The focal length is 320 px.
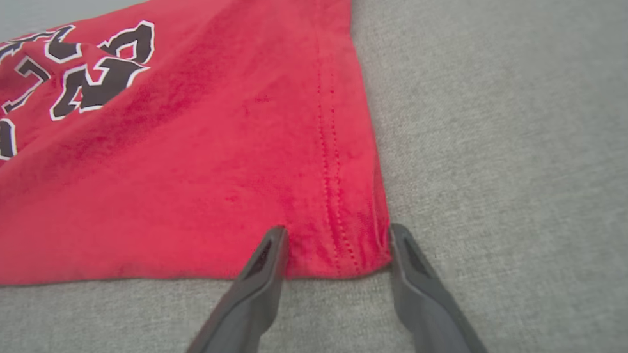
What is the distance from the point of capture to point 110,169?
16.5cm

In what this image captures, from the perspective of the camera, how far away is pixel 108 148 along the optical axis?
0.17 meters

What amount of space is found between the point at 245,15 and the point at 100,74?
9.8cm

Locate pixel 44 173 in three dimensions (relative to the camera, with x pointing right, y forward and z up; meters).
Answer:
(-0.142, 0.171, 0.001)

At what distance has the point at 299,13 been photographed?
16.8 centimetres

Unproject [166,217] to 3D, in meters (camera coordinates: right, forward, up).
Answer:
(-0.065, 0.142, -0.019)

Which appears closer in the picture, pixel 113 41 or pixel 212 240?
pixel 212 240

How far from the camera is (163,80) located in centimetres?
17.2

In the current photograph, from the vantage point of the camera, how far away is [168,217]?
0.14m

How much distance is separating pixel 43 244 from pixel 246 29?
5.79 inches

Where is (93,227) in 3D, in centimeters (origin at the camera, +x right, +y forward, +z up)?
(-10.3, 15.0, -2.4)

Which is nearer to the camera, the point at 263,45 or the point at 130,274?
the point at 130,274

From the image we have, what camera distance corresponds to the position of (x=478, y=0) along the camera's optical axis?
5.36 inches

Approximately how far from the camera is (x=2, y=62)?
228mm

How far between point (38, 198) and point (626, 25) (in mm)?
270

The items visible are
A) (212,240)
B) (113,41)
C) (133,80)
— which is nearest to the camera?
(212,240)

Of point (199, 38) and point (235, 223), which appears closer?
point (235, 223)

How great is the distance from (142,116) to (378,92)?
121 mm

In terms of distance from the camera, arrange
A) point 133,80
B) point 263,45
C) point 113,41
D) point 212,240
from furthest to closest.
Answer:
point 113,41 > point 133,80 > point 263,45 > point 212,240

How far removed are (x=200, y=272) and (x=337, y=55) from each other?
111 mm

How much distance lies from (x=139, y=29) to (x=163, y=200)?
0.470 feet

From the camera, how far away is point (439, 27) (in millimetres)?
136

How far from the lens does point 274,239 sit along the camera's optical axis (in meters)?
0.10
